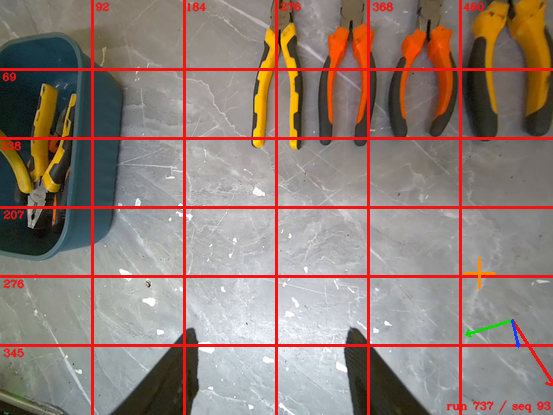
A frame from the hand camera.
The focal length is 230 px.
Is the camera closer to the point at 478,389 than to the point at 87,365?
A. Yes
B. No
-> A
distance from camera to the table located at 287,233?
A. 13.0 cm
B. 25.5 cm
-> B
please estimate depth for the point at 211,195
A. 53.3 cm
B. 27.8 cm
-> B
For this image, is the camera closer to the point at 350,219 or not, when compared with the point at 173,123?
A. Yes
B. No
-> A
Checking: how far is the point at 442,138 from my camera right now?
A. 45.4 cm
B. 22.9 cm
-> B
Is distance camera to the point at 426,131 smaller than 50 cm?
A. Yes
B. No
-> A
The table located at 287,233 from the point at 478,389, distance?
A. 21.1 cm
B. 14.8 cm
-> A
